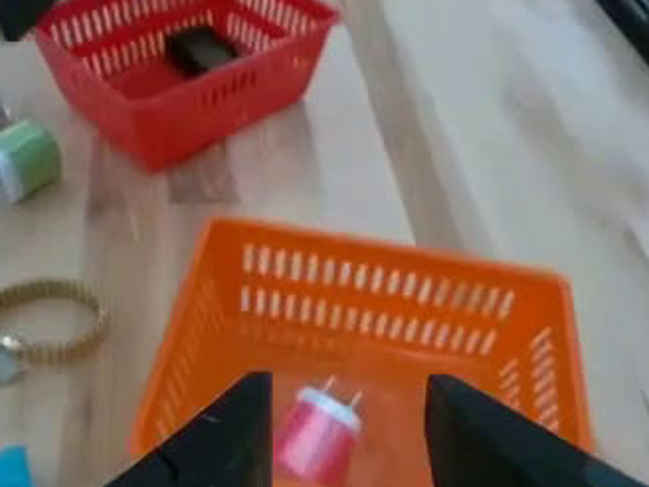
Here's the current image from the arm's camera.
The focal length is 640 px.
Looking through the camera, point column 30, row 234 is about 32.3 cm away.
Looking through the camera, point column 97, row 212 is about 33.9 cm away.
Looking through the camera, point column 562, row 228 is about 37.4 cm away.
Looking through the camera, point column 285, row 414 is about 27.1 cm away.
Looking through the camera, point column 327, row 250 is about 27.0 cm away.
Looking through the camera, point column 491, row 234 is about 36.4 cm away.
